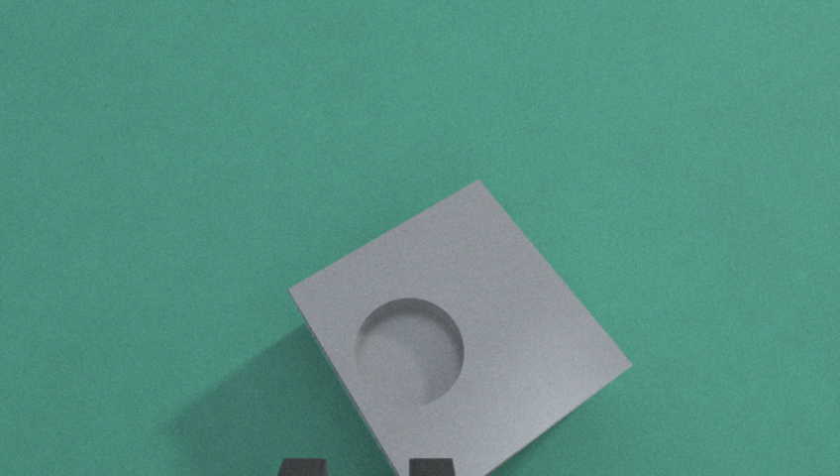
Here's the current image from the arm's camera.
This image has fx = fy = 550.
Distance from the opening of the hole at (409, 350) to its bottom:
0.4 inches
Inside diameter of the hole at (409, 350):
1.5 inches
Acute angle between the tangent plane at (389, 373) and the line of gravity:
90°
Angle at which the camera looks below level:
64°
